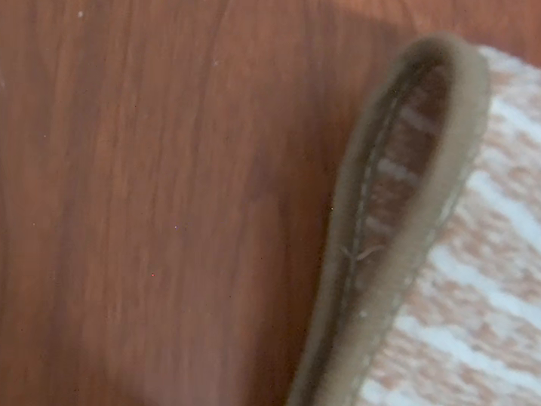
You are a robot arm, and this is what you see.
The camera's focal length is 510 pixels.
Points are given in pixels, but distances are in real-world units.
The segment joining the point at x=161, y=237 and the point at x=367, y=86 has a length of 2.5in.
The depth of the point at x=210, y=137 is 4.5in.
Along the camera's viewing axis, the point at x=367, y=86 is 5.3in out.
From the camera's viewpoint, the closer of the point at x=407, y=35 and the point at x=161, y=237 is the point at x=161, y=237.
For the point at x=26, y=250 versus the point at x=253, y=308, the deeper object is the point at x=253, y=308.
